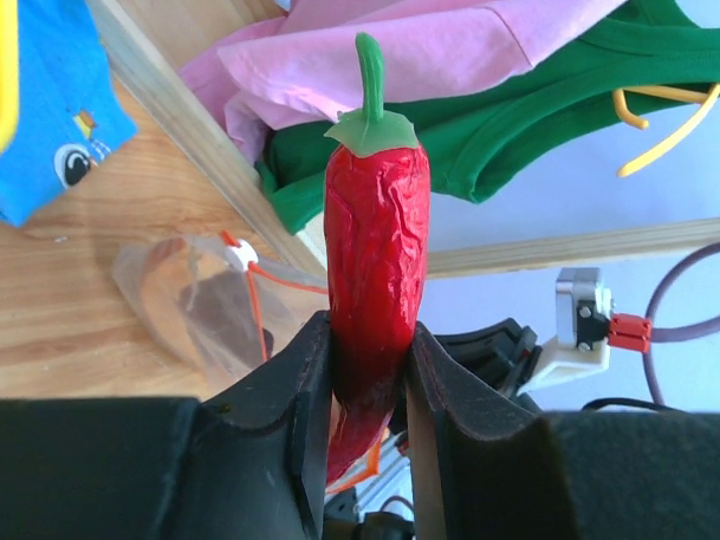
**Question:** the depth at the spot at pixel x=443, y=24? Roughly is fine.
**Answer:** 28cm

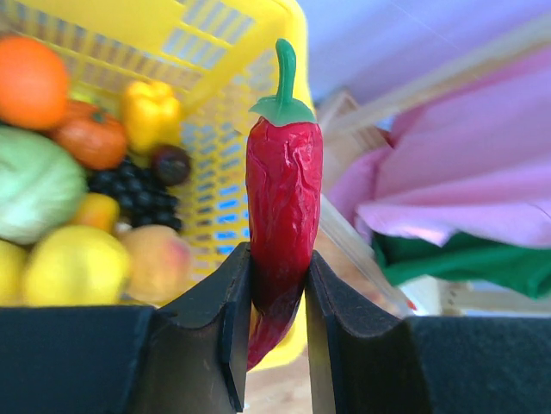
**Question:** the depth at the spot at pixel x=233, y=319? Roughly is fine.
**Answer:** 8cm

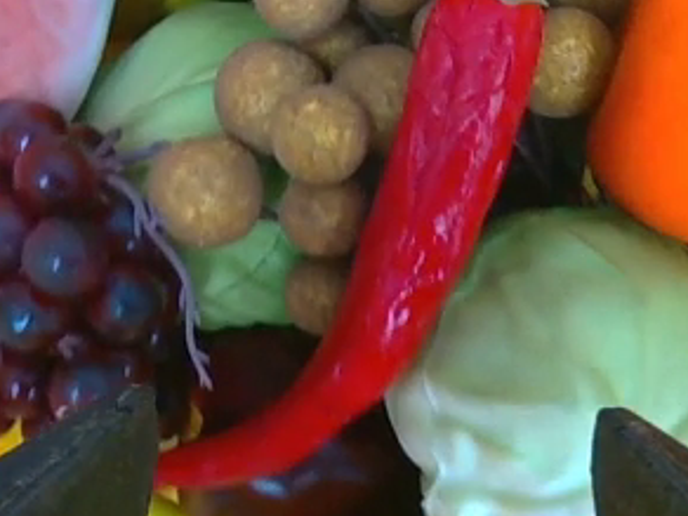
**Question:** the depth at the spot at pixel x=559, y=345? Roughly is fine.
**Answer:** 20cm

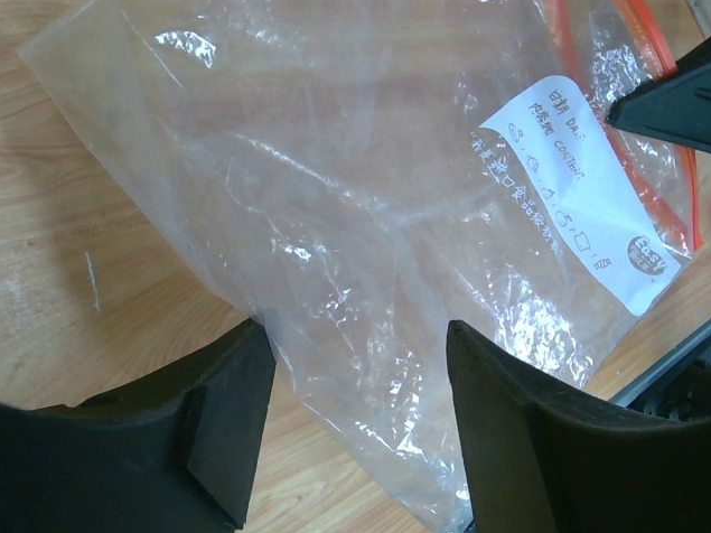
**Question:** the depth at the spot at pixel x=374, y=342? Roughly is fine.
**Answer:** 23cm

